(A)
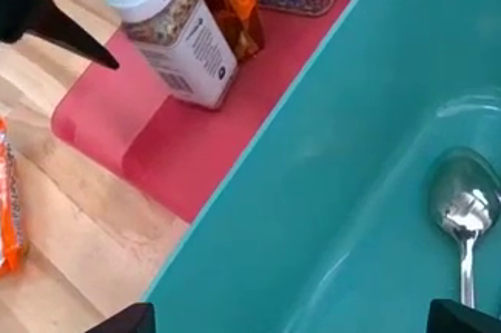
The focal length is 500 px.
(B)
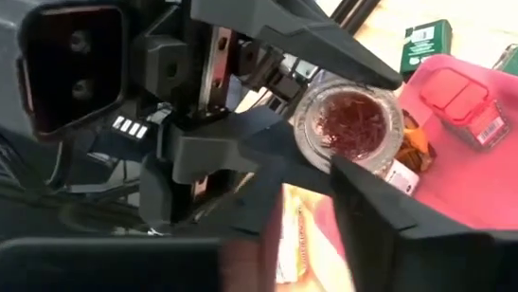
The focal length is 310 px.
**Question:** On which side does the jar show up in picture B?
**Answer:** right

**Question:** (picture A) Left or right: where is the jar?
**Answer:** left

